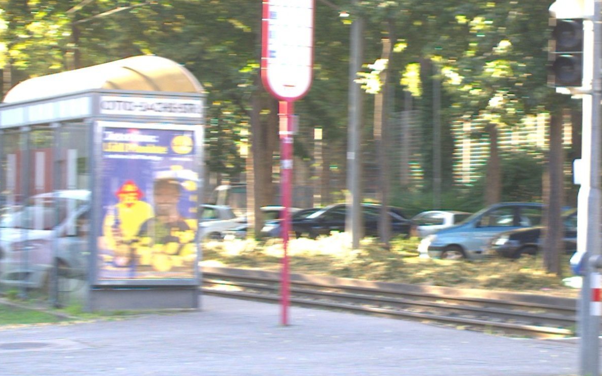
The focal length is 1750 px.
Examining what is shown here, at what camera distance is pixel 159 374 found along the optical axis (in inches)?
555

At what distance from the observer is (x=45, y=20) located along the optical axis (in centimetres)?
5046

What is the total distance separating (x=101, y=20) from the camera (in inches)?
1908

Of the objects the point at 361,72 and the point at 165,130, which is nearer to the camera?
the point at 165,130

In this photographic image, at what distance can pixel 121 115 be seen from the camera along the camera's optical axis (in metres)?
20.1

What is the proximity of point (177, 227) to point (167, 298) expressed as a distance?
2.72 feet

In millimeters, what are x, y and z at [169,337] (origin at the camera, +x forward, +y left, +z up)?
(17466, 1317, -1480)

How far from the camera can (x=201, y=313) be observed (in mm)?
20153

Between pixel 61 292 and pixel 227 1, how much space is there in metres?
19.3

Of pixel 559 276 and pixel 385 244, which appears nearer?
pixel 559 276

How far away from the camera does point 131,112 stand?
2011 centimetres

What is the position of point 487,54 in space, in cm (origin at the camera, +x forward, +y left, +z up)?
(3523, -376, 267)

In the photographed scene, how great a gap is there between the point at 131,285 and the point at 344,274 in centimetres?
1316

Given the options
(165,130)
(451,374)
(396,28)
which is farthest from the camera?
(396,28)

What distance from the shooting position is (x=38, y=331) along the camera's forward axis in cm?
1830

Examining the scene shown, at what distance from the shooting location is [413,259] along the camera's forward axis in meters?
33.7

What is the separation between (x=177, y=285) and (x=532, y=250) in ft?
51.6

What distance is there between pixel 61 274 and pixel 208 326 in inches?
186

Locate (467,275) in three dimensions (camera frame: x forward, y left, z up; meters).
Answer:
(30.01, -2.85, -1.49)

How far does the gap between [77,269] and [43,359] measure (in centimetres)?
597

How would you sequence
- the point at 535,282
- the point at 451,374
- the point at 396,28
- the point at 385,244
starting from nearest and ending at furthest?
the point at 451,374 → the point at 535,282 → the point at 385,244 → the point at 396,28

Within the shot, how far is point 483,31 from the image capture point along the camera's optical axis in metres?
35.3

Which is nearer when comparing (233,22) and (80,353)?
(80,353)
